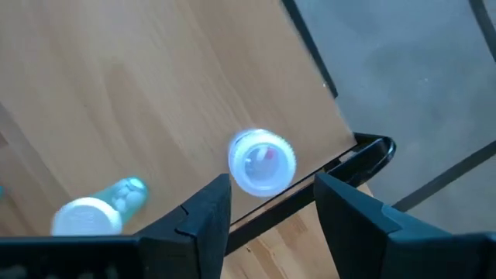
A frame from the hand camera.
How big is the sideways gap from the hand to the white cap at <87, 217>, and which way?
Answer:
8.6 centimeters to the left.
